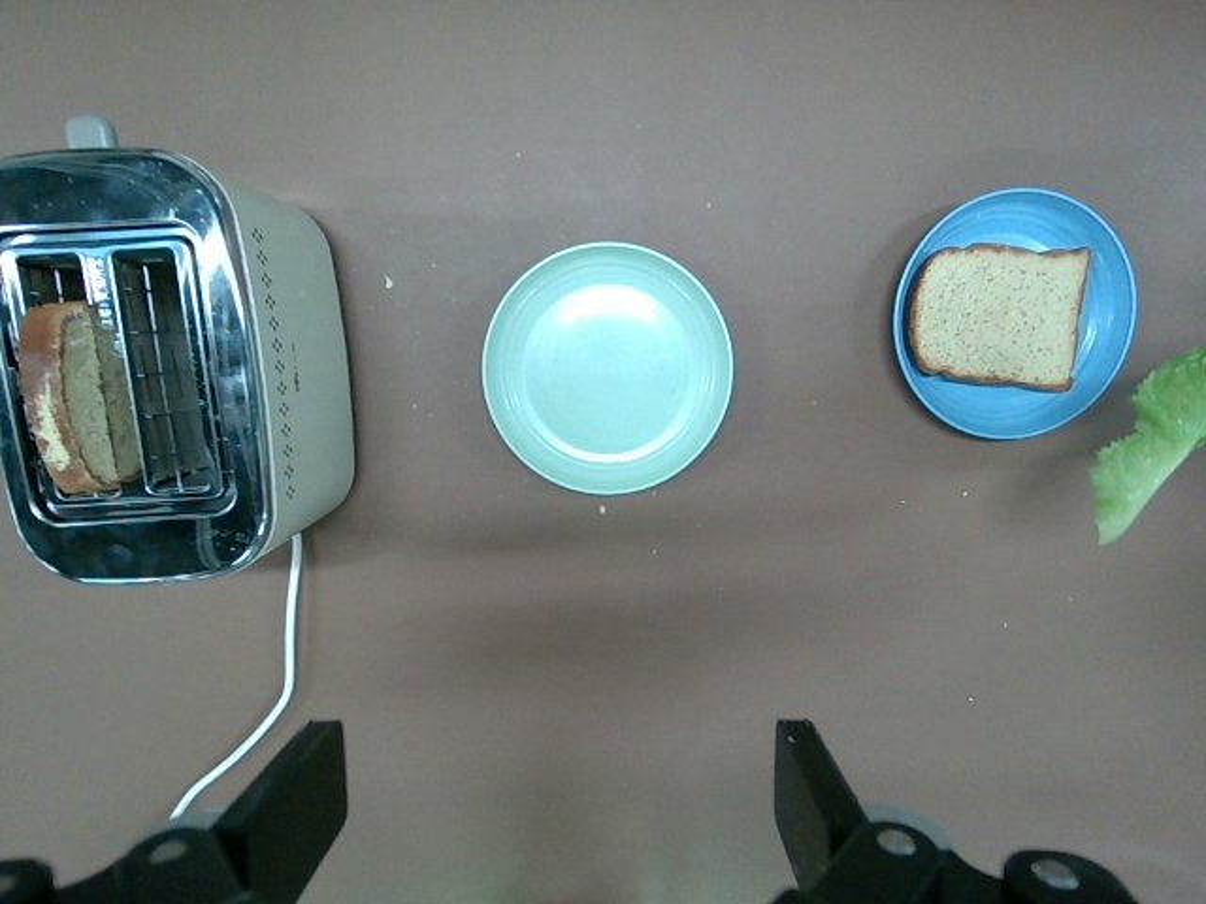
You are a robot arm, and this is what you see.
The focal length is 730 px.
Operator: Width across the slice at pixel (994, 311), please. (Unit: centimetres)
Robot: 14.0 cm
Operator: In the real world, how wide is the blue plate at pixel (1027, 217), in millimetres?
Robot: 194 mm
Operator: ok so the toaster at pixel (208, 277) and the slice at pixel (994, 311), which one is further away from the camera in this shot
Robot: The slice
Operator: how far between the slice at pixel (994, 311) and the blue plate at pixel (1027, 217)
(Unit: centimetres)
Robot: 8.1 cm
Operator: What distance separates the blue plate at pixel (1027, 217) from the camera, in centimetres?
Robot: 58.1 cm
